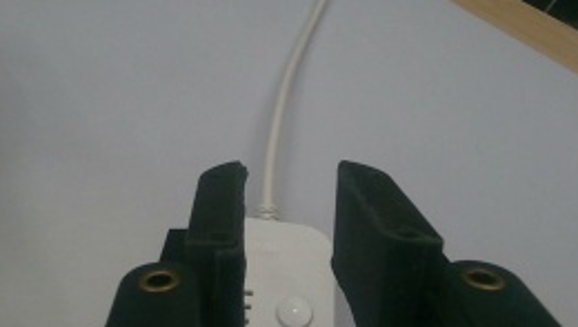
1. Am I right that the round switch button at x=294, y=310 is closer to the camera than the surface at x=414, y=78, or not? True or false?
true
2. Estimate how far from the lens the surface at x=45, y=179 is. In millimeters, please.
~274 millimeters
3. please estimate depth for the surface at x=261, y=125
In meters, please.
~0.327 meters
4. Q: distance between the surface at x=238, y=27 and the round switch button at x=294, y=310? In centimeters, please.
~27.3 centimeters
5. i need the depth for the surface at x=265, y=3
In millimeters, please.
~438 millimeters
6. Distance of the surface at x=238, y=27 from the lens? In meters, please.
~0.406 meters
